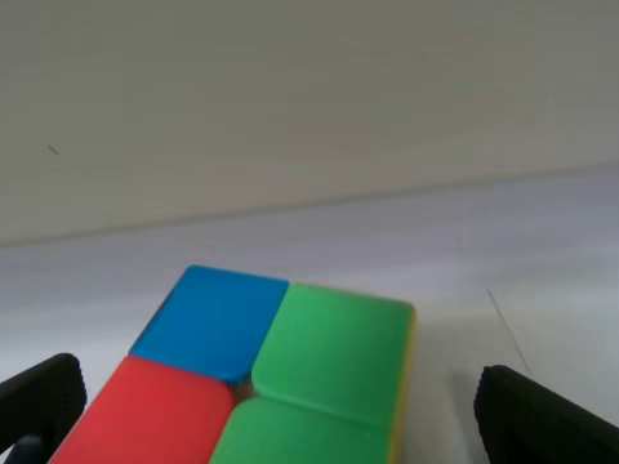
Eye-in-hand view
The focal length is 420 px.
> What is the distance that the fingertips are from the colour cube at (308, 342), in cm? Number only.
1.7
